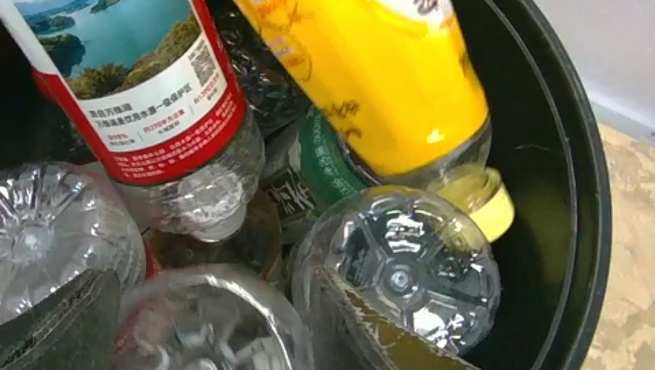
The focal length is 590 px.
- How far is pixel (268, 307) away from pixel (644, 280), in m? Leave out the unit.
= 0.454
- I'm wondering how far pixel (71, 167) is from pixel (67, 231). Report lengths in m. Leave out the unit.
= 0.024
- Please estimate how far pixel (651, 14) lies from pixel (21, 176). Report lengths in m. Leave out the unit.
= 0.466
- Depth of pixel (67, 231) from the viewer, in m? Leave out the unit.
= 0.178
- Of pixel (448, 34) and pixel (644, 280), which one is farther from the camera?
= pixel (644, 280)
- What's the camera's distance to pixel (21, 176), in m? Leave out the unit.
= 0.184
